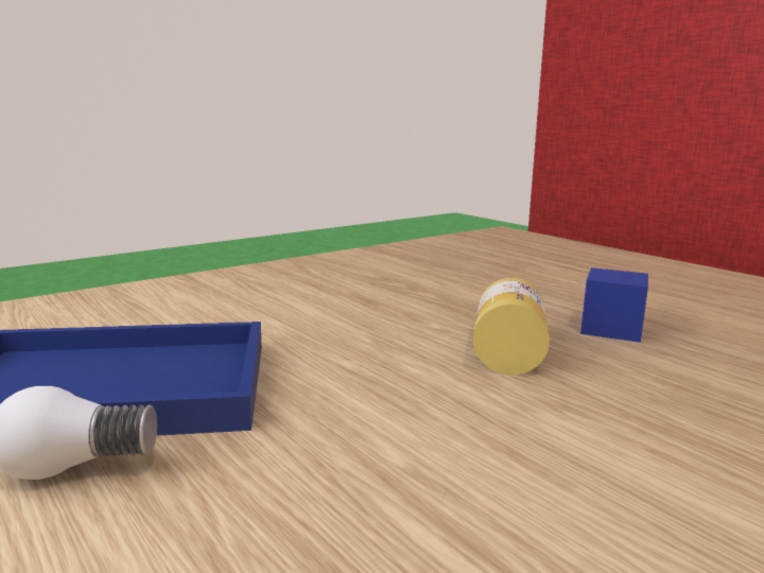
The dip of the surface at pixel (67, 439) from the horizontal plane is 77°.
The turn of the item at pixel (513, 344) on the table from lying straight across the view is 78°.
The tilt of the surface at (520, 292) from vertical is 79°.
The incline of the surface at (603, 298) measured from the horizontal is 90°.
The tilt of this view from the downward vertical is 74°.
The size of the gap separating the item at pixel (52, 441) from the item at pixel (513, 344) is 22.2cm.
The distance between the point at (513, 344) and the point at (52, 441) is 29.3cm.
